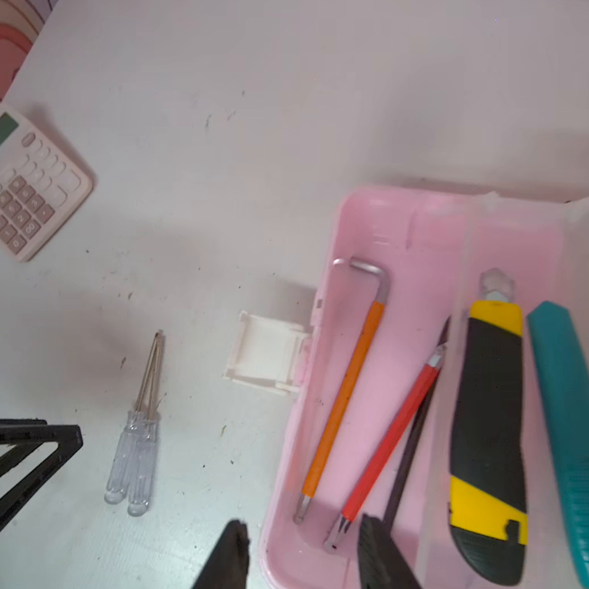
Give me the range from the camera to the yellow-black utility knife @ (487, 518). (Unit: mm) 203mm
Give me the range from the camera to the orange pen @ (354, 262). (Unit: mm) 347mm
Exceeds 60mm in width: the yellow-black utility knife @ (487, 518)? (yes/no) No
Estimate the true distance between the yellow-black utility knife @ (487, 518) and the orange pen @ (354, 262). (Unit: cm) 21.2cm
